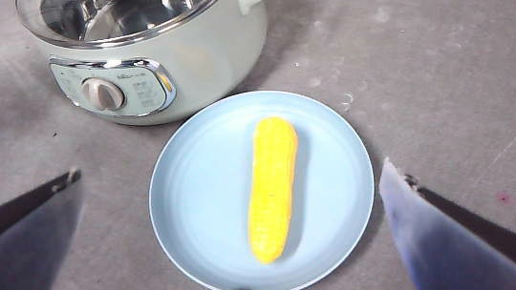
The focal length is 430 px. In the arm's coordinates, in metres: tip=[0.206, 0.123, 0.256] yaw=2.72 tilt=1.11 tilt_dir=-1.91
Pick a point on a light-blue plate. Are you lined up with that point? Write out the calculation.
Light-blue plate: pixel (201, 182)
Where the gripper would land if it went straight down: below the image
Gap right in the image ≈ -0.069 m
Gap up in the image ≈ 0.147 m
Image right, in the arm's axes = (cos(yaw), sin(yaw)) = (cos(2.72), sin(2.72)) = (-0.912, 0.409)
Image up, in the arm's axes = (-sin(yaw), cos(yaw)) = (-0.409, -0.912)
Move = gap right × image right + gap up × image up = -0.069 × (-0.912, 0.409) + 0.147 × (-0.409, -0.912) = (0.003, -0.162) m
Goal = tip + move = (0.206, 0.123) + (0.003, -0.162) = (0.209, -0.039) m
Distance to move = √(0.003² + (-0.162)²) = 0.162 m
Lined up (within 0.02 m)? 0.162 ≥ 0.02, so no
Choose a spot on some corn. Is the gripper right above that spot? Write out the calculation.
Corn: pixel (274, 137)
Where the gripper would land if it went straight down: below the image
Gap right in the image ≈ 0.005 m
Gap up in the image ≈ 0.165 m
Image right, in the arm's axes = (cos(yaw), sin(yaw)) = (cos(2.72), sin(2.72)) = (-0.912, 0.409)
Image up, in the arm's axes = (-sin(yaw), cos(yaw)) = (-0.409, -0.912)
Move = gap right × image right + gap up × image up = 0.005 × (-0.912, 0.409) + 0.165 × (-0.409, -0.912) = (-0.072, -0.148) m
Goal = tip + move = (0.206, 0.123) + (-0.072, -0.148) = (0.134, -0.025) m
Distance to move = √((-0.072)² + (-0.148)²) = 0.165 m
Lined up (within 0.02 m)? 0.165 ≥ 0.02, so no
